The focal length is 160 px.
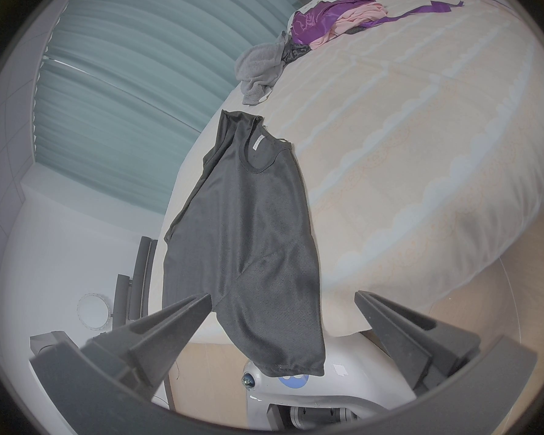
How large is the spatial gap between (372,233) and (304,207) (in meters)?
0.07

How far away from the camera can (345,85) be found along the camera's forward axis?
170 mm

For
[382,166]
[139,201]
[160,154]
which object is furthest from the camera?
[139,201]

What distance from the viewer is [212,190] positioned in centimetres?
37.0

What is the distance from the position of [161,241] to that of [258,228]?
2.894 ft

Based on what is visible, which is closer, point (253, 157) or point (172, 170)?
point (253, 157)

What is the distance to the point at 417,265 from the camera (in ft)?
0.26

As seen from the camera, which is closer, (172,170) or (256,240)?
(256,240)

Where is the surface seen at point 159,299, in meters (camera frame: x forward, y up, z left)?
(0.521, -0.333, 0.460)

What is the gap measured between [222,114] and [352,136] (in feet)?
1.22

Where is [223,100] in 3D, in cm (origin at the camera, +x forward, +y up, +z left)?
(128.8, 112.9, 47.8)

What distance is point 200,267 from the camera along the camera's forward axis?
28.8 cm

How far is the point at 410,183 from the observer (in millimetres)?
91

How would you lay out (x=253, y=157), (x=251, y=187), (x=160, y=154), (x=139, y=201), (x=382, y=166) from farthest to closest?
(x=139, y=201) > (x=160, y=154) > (x=253, y=157) > (x=251, y=187) > (x=382, y=166)

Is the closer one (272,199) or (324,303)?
(324,303)

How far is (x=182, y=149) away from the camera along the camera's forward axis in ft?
5.28

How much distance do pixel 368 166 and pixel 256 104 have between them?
408 mm

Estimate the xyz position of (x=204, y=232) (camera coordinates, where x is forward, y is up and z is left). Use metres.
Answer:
(0.323, -0.031, 0.143)

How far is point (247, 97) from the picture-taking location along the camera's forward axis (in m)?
0.38

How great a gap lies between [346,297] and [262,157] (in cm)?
22.8

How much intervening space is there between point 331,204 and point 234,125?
37.8cm

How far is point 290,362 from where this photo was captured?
133mm

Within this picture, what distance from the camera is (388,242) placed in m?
0.10
